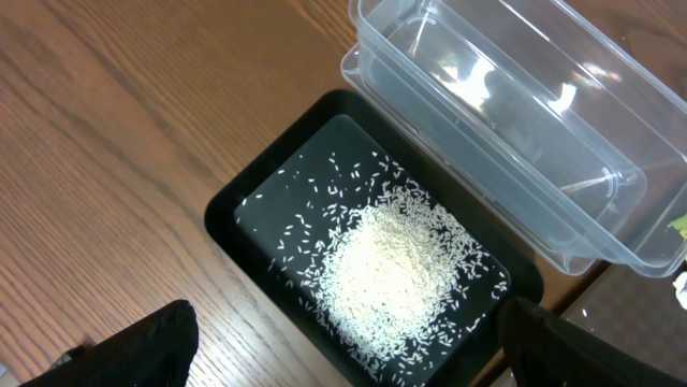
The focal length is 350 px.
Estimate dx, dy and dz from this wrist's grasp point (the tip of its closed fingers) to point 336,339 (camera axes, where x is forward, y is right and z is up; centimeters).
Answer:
(23.1, -0.8, -10.2)

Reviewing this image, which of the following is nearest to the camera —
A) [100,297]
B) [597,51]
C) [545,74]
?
[597,51]

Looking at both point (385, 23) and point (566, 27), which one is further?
point (385, 23)

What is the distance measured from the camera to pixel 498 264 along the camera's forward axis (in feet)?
1.131

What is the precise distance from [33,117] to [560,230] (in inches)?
20.38

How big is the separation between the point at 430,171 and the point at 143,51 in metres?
0.326

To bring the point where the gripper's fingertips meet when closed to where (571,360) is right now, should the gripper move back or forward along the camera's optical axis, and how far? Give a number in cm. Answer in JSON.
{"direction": "back", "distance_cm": 3.0}

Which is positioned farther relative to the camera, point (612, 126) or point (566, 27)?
point (612, 126)

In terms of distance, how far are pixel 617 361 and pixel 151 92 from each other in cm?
41.0

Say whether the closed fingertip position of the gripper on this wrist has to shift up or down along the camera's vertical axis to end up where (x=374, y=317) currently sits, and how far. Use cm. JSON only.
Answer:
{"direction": "down", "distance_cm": 8.3}

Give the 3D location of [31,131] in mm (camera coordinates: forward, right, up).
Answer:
(347, -317, 63)

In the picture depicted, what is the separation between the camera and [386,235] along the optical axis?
343mm

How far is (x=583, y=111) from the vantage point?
1.142ft

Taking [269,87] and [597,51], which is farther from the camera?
[269,87]

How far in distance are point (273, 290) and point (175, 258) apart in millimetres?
99

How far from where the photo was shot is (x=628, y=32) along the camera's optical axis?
0.396 meters

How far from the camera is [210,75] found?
0.363 meters

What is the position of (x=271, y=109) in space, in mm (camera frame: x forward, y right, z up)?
(359, -78, 88)

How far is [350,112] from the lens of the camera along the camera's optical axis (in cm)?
35.9

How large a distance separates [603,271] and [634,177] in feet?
0.343

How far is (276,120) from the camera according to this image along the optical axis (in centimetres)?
35.7

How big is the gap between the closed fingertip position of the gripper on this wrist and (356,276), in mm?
244

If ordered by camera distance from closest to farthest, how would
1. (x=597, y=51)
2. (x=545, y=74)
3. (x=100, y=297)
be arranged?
(x=597, y=51) → (x=100, y=297) → (x=545, y=74)

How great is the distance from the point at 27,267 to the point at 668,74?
2.286 ft

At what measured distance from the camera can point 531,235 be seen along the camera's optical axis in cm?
34.3

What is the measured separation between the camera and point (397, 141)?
1.148ft

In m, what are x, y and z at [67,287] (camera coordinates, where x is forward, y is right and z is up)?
(0.324, -0.263, -0.088)
